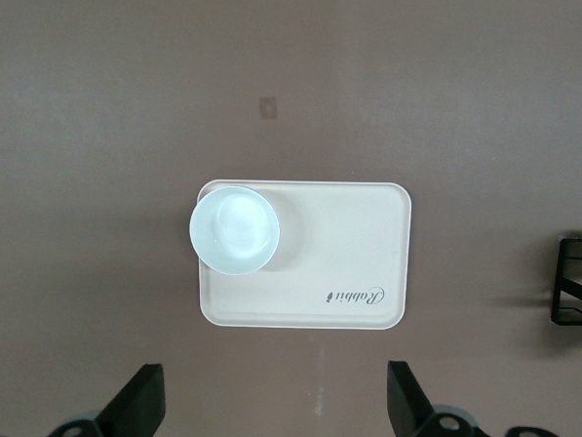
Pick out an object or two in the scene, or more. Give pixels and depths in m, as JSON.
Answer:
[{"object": "bowl", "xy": [235, 229], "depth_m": 0.543}, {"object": "tray", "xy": [357, 242], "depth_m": 0.558}]

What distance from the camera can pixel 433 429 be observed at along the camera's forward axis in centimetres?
10.0

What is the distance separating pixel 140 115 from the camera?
54.5 centimetres

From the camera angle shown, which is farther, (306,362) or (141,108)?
(306,362)

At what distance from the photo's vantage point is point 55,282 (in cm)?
59.0

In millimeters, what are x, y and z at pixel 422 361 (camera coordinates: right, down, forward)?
(208, 226, 583)

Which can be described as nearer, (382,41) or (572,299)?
(382,41)

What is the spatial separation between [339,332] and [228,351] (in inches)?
7.02

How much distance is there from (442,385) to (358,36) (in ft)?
1.777

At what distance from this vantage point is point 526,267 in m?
0.555

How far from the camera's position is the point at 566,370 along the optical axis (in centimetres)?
57.5

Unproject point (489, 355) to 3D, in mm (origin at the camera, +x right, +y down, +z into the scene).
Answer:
(313, 216, 577)

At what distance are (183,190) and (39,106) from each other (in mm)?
236

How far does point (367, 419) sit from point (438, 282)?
0.836ft

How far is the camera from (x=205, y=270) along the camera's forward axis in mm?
574

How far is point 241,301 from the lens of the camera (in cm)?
58.0

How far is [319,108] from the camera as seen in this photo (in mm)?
533
